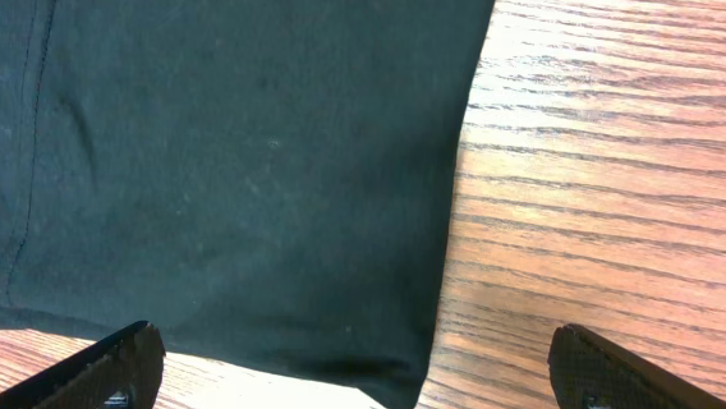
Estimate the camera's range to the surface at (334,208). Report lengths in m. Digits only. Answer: 0.178
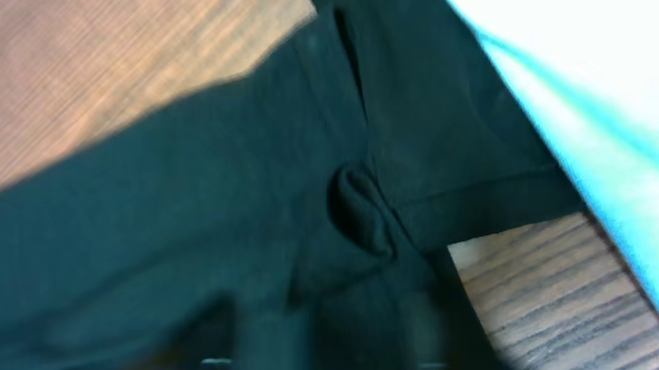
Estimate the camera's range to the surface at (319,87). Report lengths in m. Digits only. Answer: 0.146
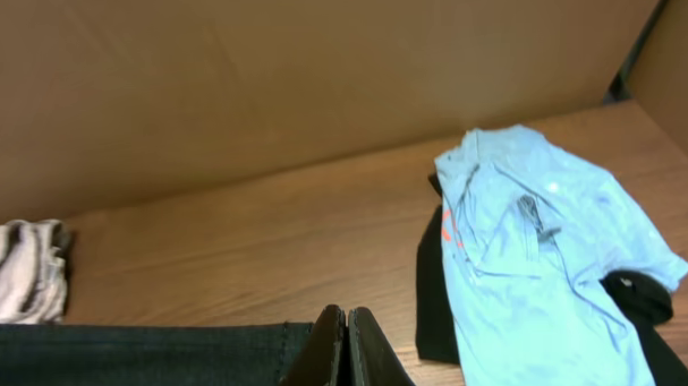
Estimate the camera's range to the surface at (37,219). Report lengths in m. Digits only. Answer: 0.798
